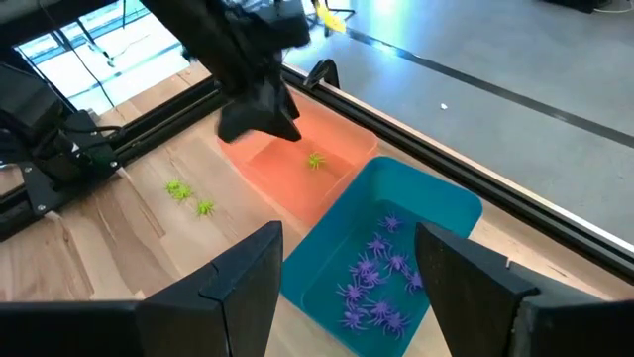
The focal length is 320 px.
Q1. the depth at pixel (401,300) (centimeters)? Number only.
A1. 32.0

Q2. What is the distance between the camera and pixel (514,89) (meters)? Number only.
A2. 1.757

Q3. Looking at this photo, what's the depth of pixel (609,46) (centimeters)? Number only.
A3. 188.7

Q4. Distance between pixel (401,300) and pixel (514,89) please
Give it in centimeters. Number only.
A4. 184.2

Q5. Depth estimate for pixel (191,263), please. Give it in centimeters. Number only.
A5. 38.6

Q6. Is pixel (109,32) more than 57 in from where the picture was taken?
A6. yes

